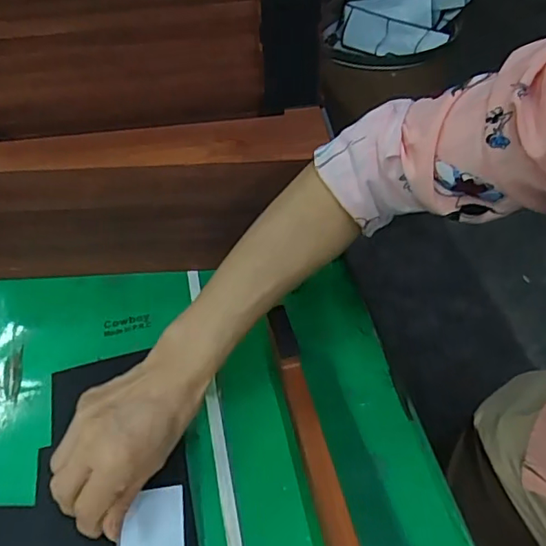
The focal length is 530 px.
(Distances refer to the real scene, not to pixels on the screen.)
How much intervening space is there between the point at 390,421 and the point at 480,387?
0.871m

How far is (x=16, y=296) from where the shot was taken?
0.528m

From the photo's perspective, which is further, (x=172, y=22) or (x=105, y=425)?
(x=172, y=22)

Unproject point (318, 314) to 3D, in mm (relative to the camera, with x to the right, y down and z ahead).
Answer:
(40, 36, 475)

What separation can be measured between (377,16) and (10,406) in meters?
1.201

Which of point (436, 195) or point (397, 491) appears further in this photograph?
point (397, 491)

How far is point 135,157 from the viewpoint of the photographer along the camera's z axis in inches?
17.07

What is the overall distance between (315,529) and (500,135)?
287 mm

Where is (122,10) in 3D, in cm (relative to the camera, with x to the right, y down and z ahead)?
(-12.3, -21.3, 41.4)

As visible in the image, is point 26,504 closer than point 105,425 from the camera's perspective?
No

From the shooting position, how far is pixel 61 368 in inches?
18.75

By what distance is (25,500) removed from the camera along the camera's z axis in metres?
0.401

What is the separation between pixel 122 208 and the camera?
1.509ft

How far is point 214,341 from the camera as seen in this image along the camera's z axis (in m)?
0.357

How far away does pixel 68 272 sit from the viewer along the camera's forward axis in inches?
21.02

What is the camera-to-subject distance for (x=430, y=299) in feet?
4.158

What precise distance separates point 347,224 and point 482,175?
99 mm

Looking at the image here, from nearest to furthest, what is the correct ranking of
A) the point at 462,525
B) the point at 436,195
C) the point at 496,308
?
the point at 436,195
the point at 462,525
the point at 496,308

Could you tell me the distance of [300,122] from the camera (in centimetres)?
46.4

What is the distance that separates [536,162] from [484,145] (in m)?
0.032

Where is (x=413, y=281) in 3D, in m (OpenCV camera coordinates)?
(0.336, 0.017, 1.280)

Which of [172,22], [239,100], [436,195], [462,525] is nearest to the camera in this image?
[436,195]

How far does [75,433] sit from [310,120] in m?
0.310
